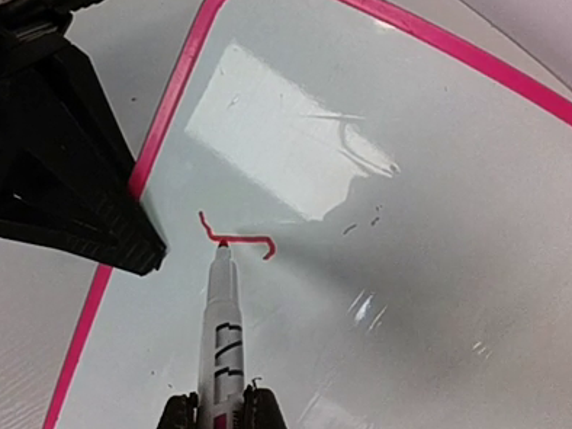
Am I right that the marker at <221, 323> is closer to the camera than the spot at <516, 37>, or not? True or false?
true

